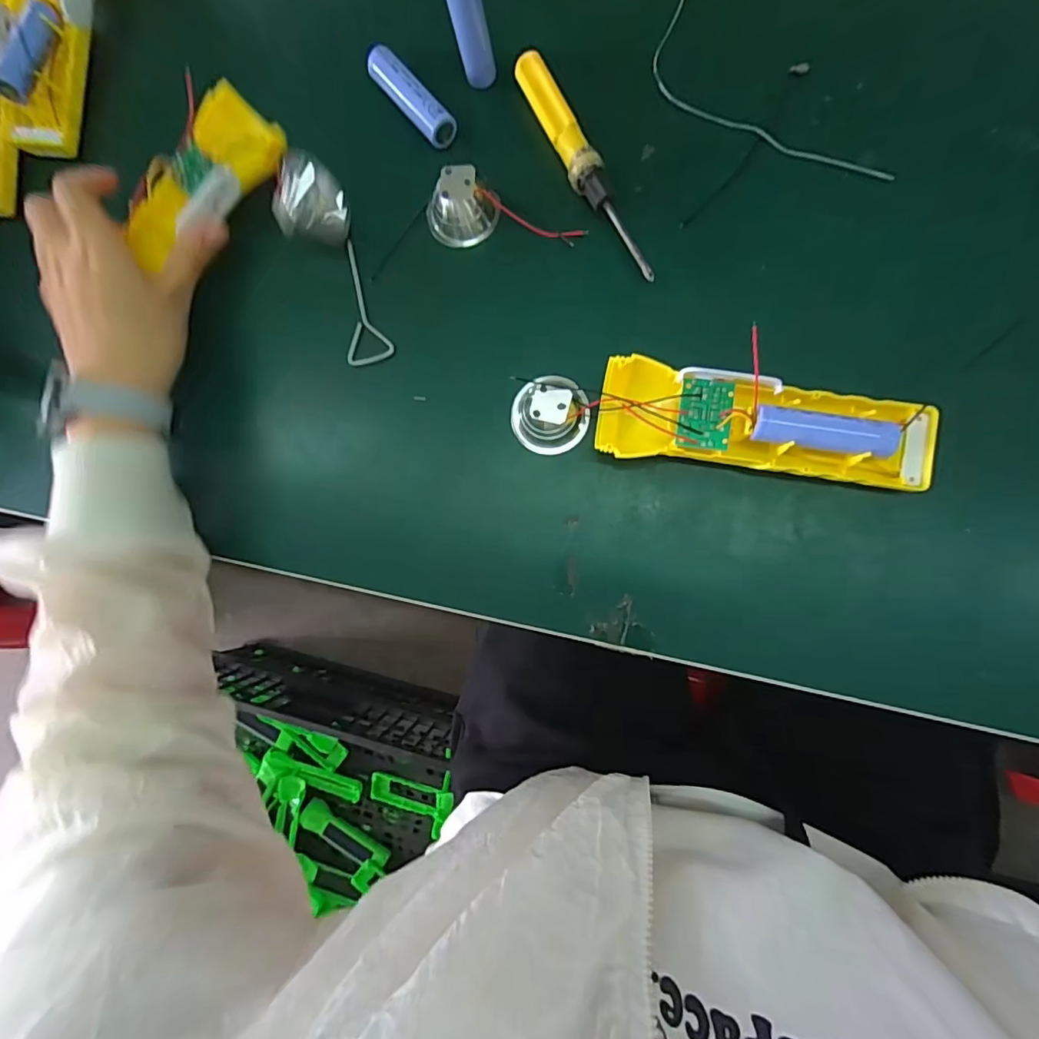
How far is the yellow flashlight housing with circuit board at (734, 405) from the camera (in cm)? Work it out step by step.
Edge pixels: (599, 403), (937, 446)
Real size across the view: about 17.4 cm
Size in the image = sqrt((937 - 599)^2 + (446 - 403)^2) = 341 px
Focal length: about 520 px
Depth = focal length * real size / size in the image = 520 * 17.4 / 341 = 26.5 cm
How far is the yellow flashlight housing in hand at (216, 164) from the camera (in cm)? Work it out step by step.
Edge pixels: (262, 116), (135, 259)
Real size across the view: about 11.4 cm
Size in the image = sqrt((262 - 135)^2 + (259 - 116)^2) = 191 px
Depth = focal length * real size / size in the image = 520 * 11.4 / 191 = 31.0 cm
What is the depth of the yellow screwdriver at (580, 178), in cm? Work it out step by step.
Edge pixels: (525, 51), (648, 282)
Real size across the view: about 14.9 cm
Size in the image = sqrt((648 - 525)^2 + (282 - 51)^2) = 262 px
Depth = focal length * real size / size in the image = 520 * 14.9 / 262 = 29.6 cm
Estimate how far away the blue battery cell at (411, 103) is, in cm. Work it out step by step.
Edge pixels: (369, 51), (453, 142)
Real size across the view: about 7.4 cm
Size in the image = sqrt((453 - 369)^2 + (142 - 51)^2) = 124 px
Depth = focal length * real size / size in the image = 520 * 7.4 / 124 = 31.0 cm
